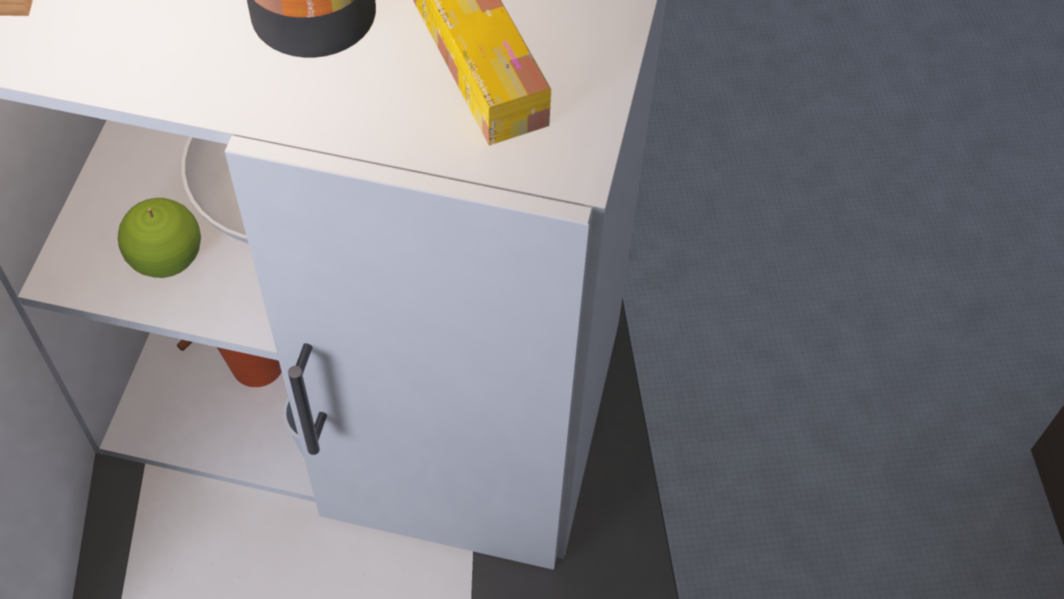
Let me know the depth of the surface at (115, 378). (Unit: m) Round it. 1.5 m
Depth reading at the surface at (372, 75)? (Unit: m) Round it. 1.0 m
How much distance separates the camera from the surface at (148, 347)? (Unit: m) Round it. 1.5 m
